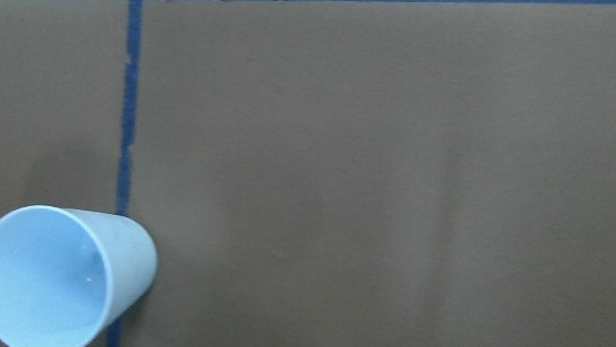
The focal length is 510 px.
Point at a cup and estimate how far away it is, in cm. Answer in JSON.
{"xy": [59, 272], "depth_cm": 31.6}
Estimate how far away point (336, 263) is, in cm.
31.3
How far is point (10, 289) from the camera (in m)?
0.282
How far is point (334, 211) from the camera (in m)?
0.314
